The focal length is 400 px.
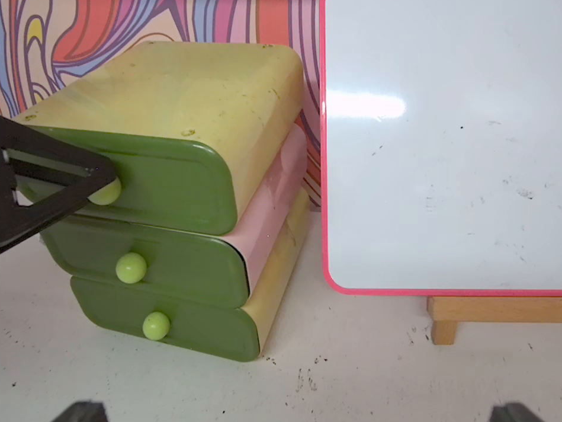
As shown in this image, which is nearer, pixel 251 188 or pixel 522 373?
pixel 251 188

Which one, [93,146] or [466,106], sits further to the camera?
[466,106]

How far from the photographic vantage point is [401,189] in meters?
0.366

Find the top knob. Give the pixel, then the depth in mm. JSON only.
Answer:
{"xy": [108, 192], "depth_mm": 294}

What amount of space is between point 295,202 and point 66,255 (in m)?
0.235

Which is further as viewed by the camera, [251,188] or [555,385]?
[555,385]

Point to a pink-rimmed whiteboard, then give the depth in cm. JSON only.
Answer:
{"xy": [523, 121], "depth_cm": 34.6}

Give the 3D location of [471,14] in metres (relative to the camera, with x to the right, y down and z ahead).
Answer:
(0.171, -0.164, 0.343)

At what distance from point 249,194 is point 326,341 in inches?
7.23

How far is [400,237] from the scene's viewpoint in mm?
372

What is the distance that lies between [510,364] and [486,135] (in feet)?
0.666

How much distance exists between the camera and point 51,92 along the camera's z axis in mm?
616

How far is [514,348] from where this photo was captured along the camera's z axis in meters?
0.381

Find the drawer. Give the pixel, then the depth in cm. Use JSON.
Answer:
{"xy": [199, 92], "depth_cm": 32.4}

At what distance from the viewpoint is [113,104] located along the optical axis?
0.321 m

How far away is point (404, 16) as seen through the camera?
0.350 meters

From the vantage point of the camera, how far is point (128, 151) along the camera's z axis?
0.932ft

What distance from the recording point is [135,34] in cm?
53.9

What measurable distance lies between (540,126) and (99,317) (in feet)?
1.529

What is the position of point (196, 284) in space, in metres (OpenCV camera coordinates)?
(-0.071, 0.058, 0.346)
